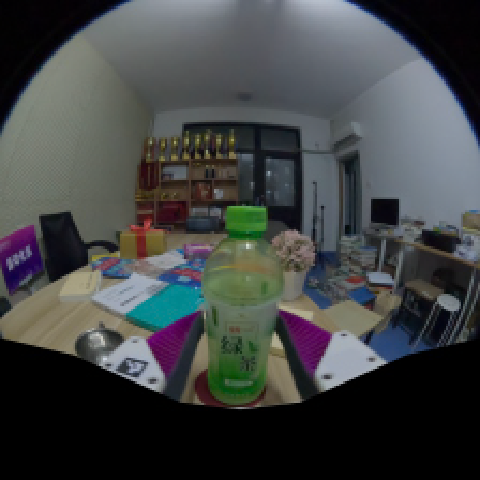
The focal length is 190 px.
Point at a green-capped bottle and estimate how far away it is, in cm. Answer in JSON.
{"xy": [243, 281], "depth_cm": 10.8}
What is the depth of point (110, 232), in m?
2.09
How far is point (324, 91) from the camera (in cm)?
209.4
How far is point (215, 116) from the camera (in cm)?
301.9
